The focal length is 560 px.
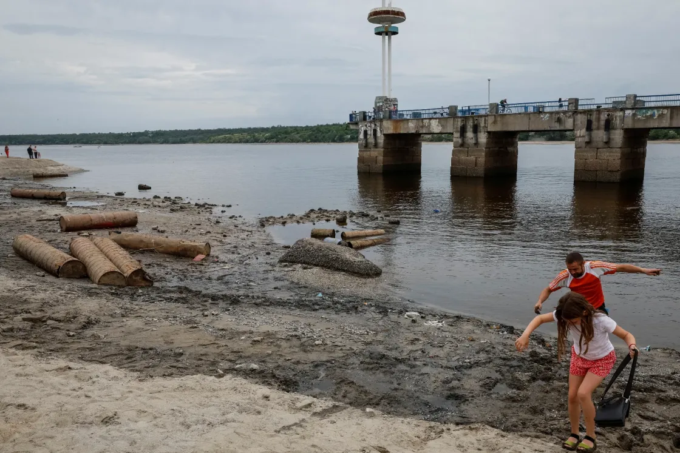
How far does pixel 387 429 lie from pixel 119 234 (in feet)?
41.2

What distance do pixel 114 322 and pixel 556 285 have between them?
6777mm

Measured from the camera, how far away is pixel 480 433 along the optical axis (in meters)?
5.80

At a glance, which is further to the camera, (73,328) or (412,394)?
(73,328)

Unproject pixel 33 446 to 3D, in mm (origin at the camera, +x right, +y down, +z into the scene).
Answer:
(-2745, 1971, 4980)

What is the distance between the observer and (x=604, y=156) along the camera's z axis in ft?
119

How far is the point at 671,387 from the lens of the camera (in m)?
7.20

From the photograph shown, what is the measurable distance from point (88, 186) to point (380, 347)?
39.9m

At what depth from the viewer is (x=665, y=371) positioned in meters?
7.82

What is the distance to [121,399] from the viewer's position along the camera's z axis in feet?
19.9

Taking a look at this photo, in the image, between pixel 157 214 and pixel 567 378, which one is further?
pixel 157 214

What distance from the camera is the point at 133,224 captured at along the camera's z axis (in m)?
19.9

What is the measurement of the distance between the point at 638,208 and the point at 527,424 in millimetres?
24779

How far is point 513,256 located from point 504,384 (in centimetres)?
1000

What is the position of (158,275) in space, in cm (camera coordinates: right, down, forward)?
(-431, 115, 1321)

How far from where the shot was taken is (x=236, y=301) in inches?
435

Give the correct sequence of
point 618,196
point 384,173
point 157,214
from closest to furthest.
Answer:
point 157,214
point 618,196
point 384,173

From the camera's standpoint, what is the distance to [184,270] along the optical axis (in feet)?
45.5

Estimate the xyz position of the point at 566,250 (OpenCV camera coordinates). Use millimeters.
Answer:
(7171, 768, 17609)

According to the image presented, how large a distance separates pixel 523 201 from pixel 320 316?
24.1 metres

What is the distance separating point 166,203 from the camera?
98.4 ft

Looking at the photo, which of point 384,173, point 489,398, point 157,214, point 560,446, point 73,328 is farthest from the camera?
point 384,173

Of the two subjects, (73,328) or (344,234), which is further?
(344,234)
